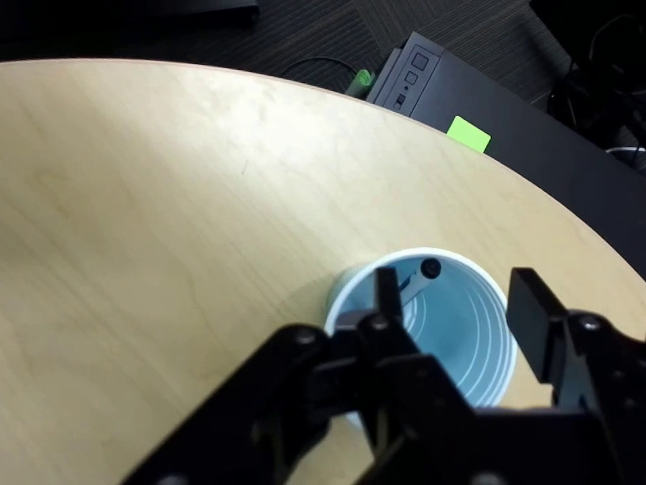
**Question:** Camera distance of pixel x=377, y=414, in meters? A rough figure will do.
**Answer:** 0.11 meters

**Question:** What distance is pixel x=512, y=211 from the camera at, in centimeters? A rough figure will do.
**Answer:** 37 centimeters

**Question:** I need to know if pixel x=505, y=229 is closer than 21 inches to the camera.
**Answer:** Yes

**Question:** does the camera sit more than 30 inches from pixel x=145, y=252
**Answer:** No

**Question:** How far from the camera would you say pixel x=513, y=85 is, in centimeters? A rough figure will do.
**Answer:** 115 centimeters

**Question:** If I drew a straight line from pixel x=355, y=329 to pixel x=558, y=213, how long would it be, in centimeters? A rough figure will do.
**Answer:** 31 centimeters

